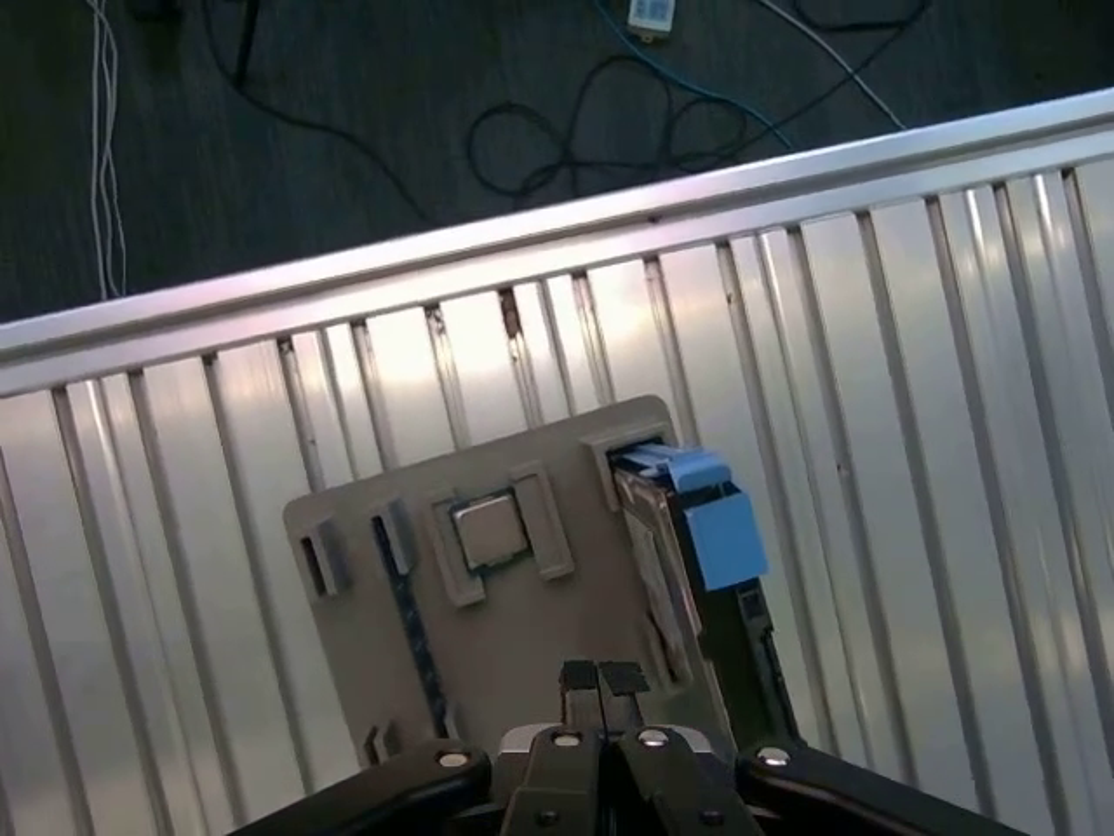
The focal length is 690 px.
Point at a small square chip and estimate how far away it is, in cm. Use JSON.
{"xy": [489, 528], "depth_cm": 35.0}
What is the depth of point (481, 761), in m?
0.112
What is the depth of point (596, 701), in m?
0.143
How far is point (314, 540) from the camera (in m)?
0.333
